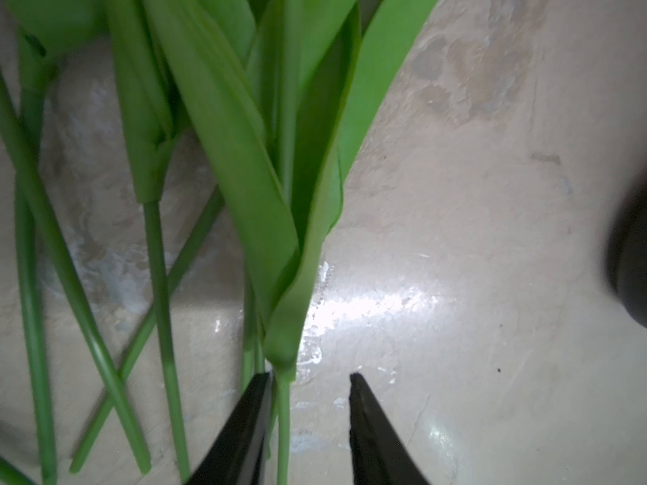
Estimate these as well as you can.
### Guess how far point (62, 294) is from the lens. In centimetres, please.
About 9.8 centimetres from the camera.

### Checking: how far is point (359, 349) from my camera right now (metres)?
0.138 metres or so.

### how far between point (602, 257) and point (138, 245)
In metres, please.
Best guess: 0.226 metres.

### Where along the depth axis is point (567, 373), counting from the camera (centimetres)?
The camera is 18.1 centimetres from point (567, 373).

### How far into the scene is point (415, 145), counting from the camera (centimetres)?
About 11.2 centimetres.

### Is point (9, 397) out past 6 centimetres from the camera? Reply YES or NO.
YES

